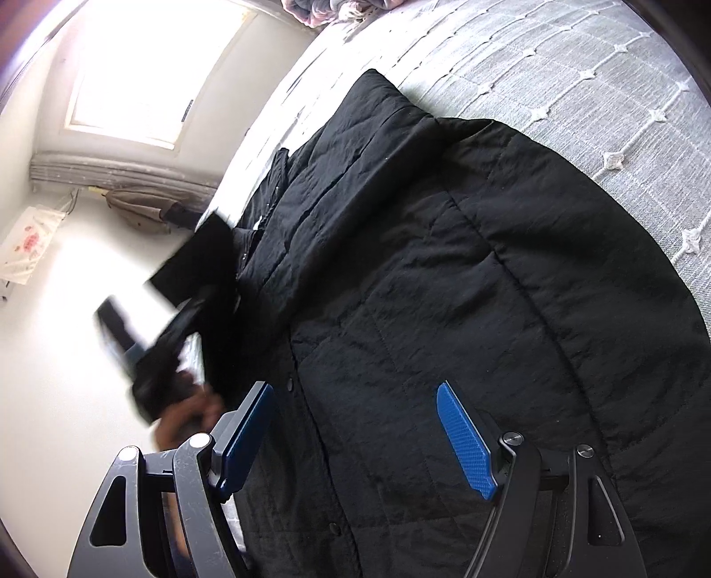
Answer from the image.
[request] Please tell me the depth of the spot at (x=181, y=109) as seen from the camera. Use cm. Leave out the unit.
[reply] 149
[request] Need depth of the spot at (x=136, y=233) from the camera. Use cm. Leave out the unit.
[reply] 176
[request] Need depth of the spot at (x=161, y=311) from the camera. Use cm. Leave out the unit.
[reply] 170
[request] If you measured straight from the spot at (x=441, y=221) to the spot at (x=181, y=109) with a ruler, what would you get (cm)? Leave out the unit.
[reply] 260
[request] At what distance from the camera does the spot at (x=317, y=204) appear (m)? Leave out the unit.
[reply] 0.29
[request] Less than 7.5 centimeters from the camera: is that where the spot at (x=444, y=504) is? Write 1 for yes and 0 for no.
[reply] 0
